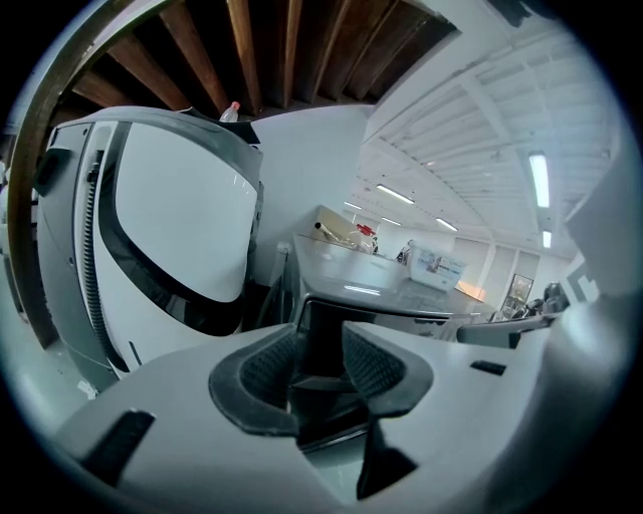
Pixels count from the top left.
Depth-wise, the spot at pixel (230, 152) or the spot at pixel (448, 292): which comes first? spot at pixel (230, 152)
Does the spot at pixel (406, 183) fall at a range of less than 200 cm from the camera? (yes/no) No.
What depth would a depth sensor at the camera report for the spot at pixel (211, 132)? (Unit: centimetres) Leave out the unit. 19.8
